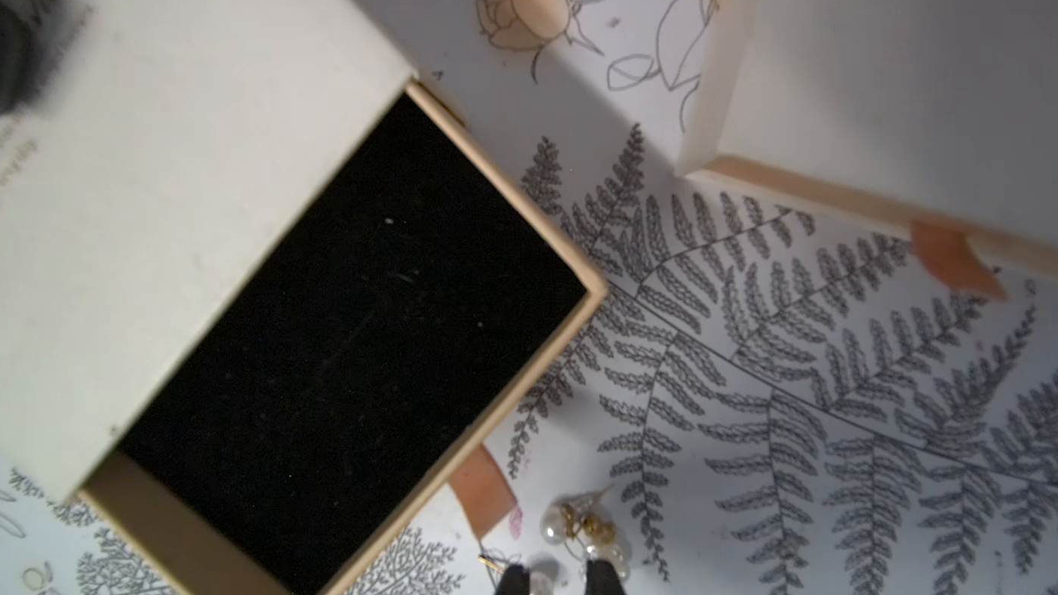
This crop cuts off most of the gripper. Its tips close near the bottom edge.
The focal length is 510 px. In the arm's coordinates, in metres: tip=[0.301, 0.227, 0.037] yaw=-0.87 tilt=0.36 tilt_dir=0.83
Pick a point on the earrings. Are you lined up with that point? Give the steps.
Earrings: at (584, 527)
Where the gripper would land: (559, 523)
Error right in the picture ~ 0.006 m
Error up in the picture ~ 0.000 m
Picture right, in the arm's axes = (cos(yaw), sin(yaw)) = (cos(-0.87), sin(-0.87)) = (0.645, -0.764)
Picture up, in the arm's axes = (-sin(yaw), cos(yaw)) = (0.764, 0.645)
Move = error right * picture right + error up * picture up = 0.006 * (0.645, -0.764) + 0.000 * (0.764, 0.645) = (0.004, -0.005) m
New position = tip + move = (0.301, 0.227) + (0.004, -0.005) = (0.305, 0.222) m
Distance to move = sqrt(0.004**2 + (-0.005)**2) = 0.006 m
Lined up (within 0.02 m)? 0.006 < 0.02, so yes
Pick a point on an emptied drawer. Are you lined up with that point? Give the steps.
Emptied drawer: at (354, 349)
Where the gripper would land: (559, 523)
Error right in the picture ~ -0.039 m
Error up in the picture ~ 0.042 m
Picture right, in the arm's axes = (cos(yaw), sin(yaw)) = (cos(-0.87), sin(-0.87)) = (0.645, -0.764)
Picture up, in the arm's axes = (-sin(yaw), cos(yaw)) = (0.764, 0.645)
Move = error right * picture right + error up * picture up = -0.039 * (0.645, -0.764) + 0.042 * (0.764, 0.645) = (0.007, 0.057) m
New position = tip + move = (0.301, 0.227) + (0.007, 0.057) = (0.308, 0.284) m
Distance to move = sqrt(0.007**2 + 0.057**2) = 0.057 m
Lined up (within 0.02 m)? 0.057 >= 0.02, so no
